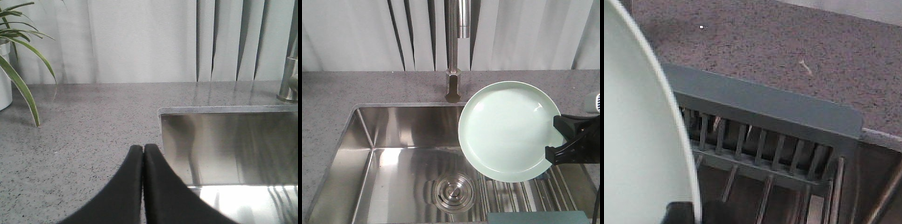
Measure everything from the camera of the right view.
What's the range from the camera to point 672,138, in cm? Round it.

Maybe 13 centimetres.

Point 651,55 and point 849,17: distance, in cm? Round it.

Somewhere around 45 centimetres.

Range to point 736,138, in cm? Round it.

Maybe 44 centimetres.

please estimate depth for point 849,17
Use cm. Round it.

Its depth is about 55 centimetres.

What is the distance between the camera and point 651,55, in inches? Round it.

Around 5 inches.

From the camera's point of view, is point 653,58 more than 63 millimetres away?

Yep

